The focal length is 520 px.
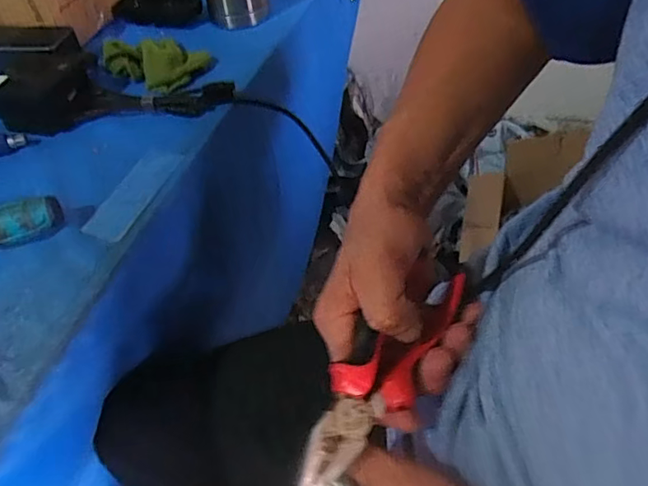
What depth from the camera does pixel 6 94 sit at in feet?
1.646

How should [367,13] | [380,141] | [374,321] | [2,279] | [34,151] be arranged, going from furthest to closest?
[367,13]
[34,151]
[2,279]
[380,141]
[374,321]

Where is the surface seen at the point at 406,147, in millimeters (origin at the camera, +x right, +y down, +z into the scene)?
(53, -62, 343)

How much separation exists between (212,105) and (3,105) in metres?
0.208

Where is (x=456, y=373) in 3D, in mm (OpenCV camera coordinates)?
(76, 75, 307)

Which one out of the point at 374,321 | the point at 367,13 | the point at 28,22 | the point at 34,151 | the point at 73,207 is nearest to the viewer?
the point at 374,321

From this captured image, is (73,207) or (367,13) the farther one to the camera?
(367,13)

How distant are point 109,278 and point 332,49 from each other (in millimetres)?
566

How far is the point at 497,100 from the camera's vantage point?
0.362 metres

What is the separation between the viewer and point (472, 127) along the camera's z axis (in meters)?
0.358

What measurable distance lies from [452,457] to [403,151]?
184 mm

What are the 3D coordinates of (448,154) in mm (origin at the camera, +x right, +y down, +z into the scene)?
(82, -58, 353)

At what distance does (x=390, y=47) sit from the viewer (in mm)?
985

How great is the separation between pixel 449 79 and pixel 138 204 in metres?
0.268

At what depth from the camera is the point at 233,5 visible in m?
0.630

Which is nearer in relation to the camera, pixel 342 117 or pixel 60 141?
pixel 60 141

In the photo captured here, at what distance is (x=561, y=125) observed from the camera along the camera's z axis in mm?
1021

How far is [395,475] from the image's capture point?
27.5 cm

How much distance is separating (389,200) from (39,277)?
27.2cm

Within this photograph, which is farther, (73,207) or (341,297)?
(73,207)

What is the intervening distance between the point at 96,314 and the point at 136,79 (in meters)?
0.301

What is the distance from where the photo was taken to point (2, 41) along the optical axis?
21.98 inches

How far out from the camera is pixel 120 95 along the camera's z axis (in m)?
0.528
